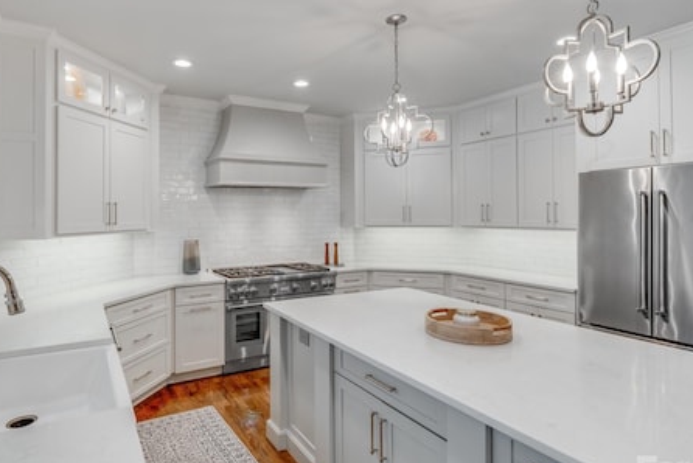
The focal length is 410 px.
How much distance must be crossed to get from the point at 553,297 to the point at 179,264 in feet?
11.1

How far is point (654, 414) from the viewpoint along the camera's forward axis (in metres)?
1.22

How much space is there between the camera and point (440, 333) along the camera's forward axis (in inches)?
73.2

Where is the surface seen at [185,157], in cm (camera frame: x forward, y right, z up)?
(401, -164, 75)

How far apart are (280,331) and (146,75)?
239cm

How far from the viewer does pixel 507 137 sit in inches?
164

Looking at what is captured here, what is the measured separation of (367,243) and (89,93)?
11.2 ft

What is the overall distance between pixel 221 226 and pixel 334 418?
8.98 feet

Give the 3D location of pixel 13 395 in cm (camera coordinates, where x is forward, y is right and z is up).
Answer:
(158, -137, -67)

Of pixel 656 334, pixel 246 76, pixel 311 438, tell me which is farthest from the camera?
pixel 246 76

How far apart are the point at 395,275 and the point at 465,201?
1085 millimetres

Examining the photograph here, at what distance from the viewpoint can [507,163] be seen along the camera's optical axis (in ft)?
13.7

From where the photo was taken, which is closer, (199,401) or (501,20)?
(501,20)

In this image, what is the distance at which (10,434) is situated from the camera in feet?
3.31

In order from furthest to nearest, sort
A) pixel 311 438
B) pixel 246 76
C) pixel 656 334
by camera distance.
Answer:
pixel 246 76
pixel 656 334
pixel 311 438

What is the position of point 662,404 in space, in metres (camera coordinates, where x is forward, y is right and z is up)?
(1.27, 0.86, -0.47)

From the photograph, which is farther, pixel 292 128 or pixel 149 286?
pixel 292 128

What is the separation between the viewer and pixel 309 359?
2.30 metres

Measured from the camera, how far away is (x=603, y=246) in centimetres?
311

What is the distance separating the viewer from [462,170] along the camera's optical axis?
4572mm

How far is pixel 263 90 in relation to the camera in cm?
382

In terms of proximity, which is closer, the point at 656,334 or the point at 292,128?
the point at 656,334

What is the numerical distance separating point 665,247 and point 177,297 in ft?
11.5
